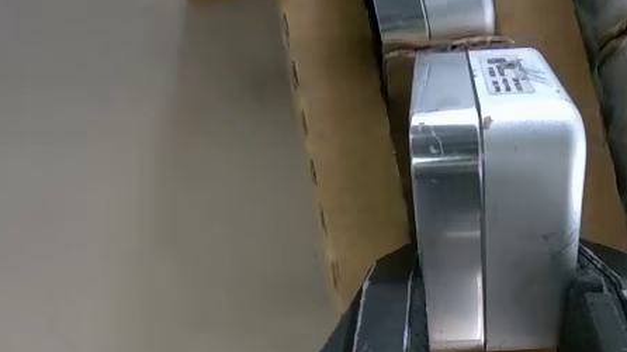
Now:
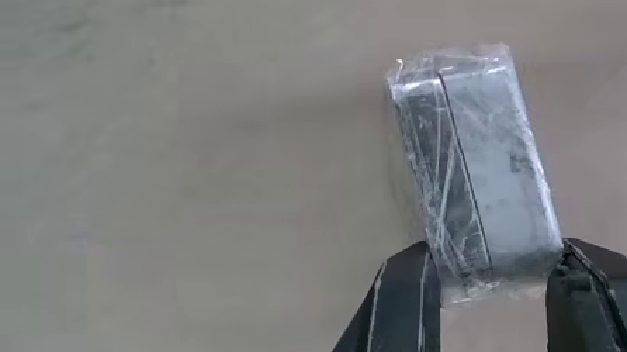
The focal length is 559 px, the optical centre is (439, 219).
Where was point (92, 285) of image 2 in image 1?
out of view
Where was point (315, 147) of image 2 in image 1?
out of view
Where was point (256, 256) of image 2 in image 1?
out of view
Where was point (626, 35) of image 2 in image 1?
out of view
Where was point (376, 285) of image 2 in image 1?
on the gripper
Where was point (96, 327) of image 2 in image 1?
out of view
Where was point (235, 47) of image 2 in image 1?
out of view
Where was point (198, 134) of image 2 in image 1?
out of view
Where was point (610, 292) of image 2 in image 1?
on the gripper
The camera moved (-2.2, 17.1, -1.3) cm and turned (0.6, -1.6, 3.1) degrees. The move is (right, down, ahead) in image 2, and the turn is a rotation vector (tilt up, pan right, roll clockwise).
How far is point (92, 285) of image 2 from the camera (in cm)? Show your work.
In image 1: out of view, so can't triangulate
Depth by eye ≈ 12.3 cm
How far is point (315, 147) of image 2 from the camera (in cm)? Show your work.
In image 1: out of view, so can't triangulate
Depth by eye ≈ 12.9 cm
